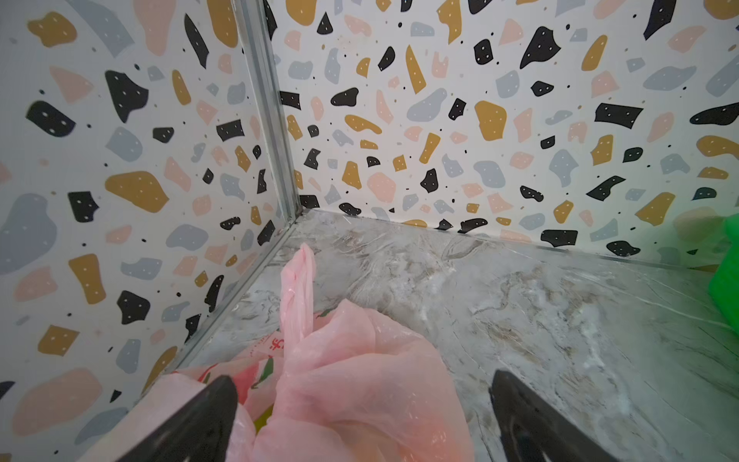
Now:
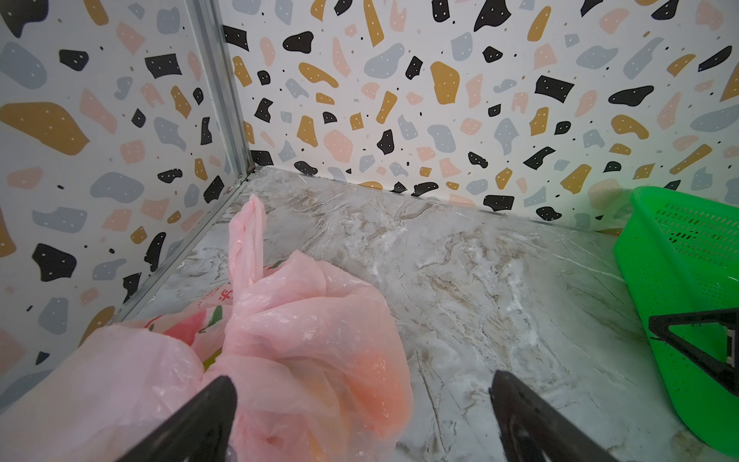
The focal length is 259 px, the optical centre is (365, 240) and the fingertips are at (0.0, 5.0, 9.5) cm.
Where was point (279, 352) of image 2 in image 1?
[330, 414]
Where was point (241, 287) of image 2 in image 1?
[292, 340]
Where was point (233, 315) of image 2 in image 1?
[285, 372]
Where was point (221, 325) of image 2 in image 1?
[273, 381]
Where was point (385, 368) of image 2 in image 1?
[446, 441]
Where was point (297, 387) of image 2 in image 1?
[348, 457]
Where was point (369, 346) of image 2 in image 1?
[427, 414]
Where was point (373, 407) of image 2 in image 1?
out of view
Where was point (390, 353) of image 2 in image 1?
[450, 422]
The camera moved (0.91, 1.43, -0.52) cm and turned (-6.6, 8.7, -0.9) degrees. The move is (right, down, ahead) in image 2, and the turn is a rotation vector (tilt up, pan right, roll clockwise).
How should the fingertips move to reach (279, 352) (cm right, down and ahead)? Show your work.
In image 1: (330, 414)
Lens distortion: small, but non-square pixels can throw off triangulation
Estimated depth ≈ 18.5 cm
Right of the camera ≈ -6.1 cm
Down from the camera ≈ 7.5 cm
Offset = (right, down, depth) − fingertips = (-6.1, 7.5, 18.5) − (0.0, 5.0, 9.5) = (-6.1, 2.5, 9.0) cm
Would closing now pinch that exact spot? no
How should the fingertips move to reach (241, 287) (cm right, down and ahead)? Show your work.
In image 1: (292, 340)
Lens distortion: small, but non-square pixels can throw off triangulation
Estimated depth ≈ 20.3 cm
Right of the camera ≈ -9.7 cm
Down from the camera ≈ 3.4 cm
Offset = (right, down, depth) − fingertips = (-9.7, 3.4, 20.3) − (0.0, 5.0, 9.5) = (-9.7, -1.6, 10.8) cm
Would closing now pinch that exact spot? no
